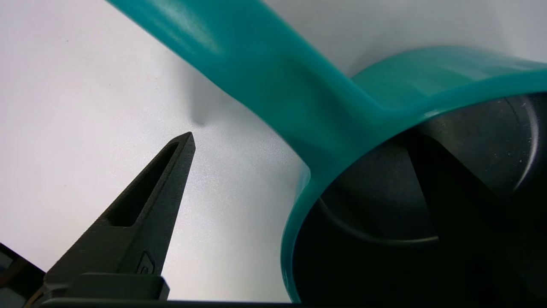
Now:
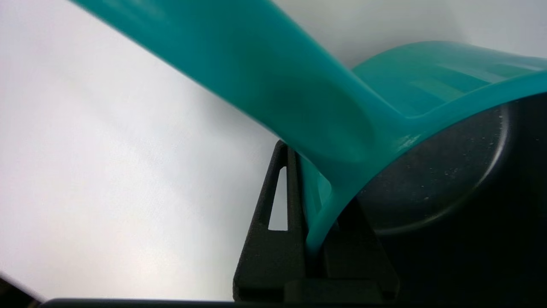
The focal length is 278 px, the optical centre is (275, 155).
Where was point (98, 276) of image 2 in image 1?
hidden
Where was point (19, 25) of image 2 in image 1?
out of view
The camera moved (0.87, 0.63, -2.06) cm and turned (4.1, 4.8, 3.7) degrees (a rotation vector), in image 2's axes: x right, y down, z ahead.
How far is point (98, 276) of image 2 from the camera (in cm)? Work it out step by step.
In image 1: hidden, so can't triangulate
Depth by eye ≈ 20.5 cm
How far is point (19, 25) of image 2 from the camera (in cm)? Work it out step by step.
In image 1: out of view, so can't triangulate
Depth by eye ≈ 13.6 cm
